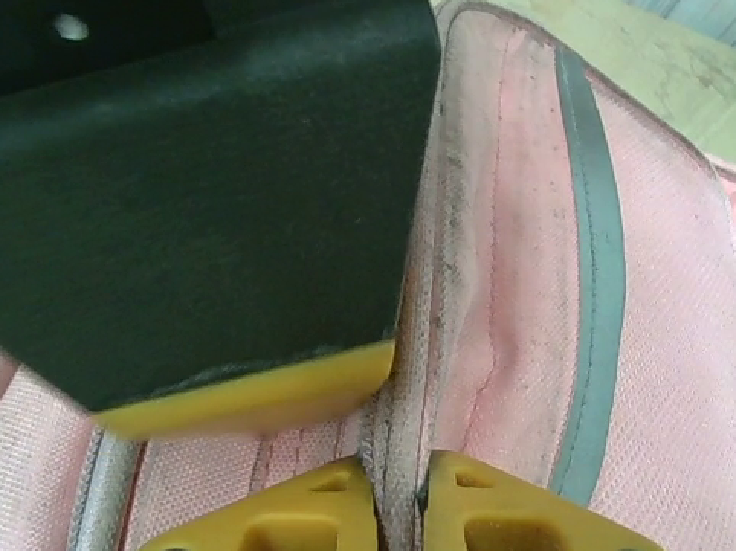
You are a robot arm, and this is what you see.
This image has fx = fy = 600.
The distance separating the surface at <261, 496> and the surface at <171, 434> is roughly 14 millimetres.
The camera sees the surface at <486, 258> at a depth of 116 millimetres.
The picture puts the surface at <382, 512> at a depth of 74 millimetres.
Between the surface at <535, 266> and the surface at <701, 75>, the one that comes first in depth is the surface at <535, 266>.
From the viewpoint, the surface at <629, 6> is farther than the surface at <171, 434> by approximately 461 millimetres.
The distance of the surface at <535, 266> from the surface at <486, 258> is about 12 millimetres.
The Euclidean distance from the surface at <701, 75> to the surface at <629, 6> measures 95 millimetres.
